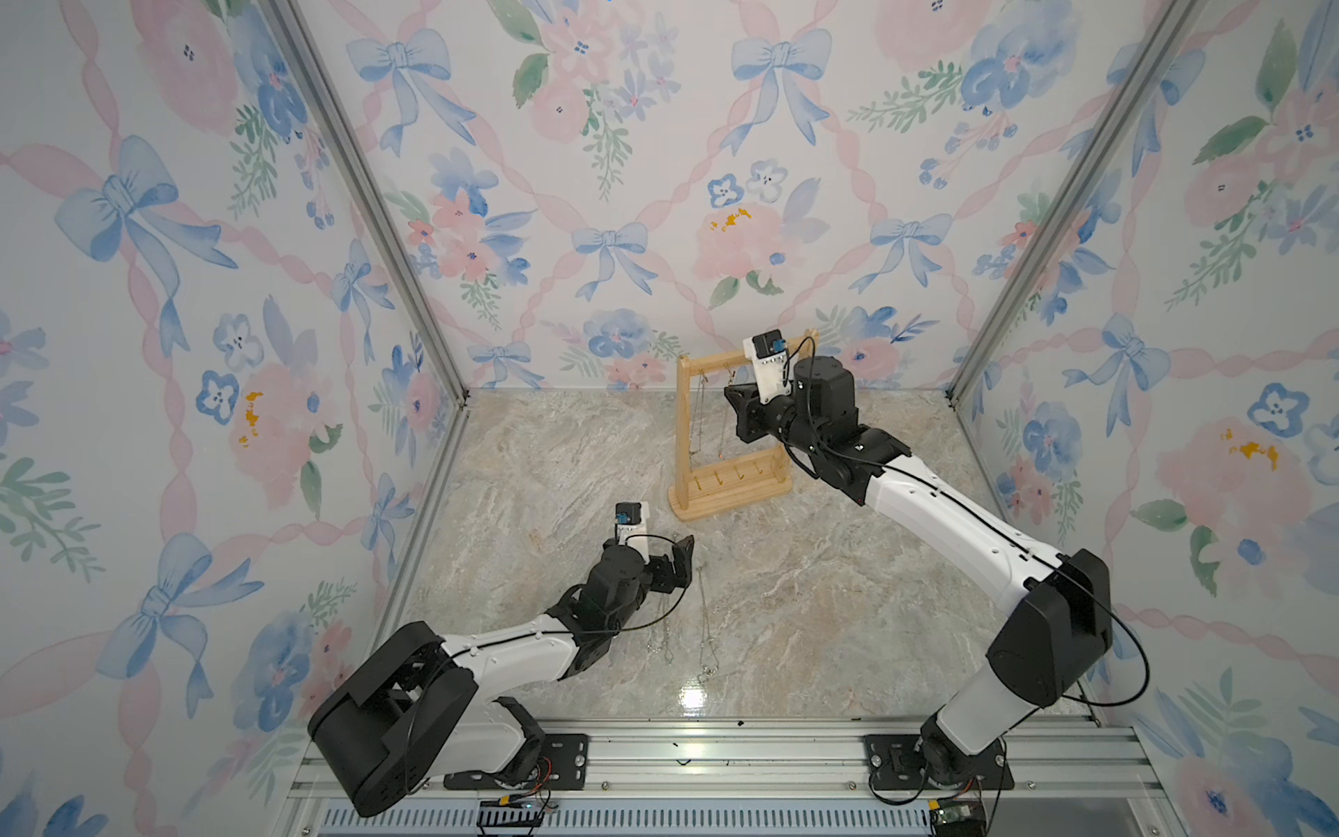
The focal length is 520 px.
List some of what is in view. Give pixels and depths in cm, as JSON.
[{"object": "silver necklace with bar pendant", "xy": [703, 376], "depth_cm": 77.9}]
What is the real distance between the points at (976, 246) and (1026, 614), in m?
0.81
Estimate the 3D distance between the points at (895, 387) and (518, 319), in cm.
89.0
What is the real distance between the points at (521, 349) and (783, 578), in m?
0.75
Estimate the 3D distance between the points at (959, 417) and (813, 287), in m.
0.51
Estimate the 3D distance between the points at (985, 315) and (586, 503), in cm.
92.8
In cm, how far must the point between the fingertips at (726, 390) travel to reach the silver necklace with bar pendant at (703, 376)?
4.6
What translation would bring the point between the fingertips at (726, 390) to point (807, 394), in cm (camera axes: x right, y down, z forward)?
7.8, 2.5, -18.9
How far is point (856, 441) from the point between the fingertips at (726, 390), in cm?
24.8
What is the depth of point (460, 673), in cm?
46.1
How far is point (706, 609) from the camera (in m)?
0.91
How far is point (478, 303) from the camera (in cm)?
108.3
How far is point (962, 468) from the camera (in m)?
1.10
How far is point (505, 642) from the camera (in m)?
0.54
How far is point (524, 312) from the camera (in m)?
1.11
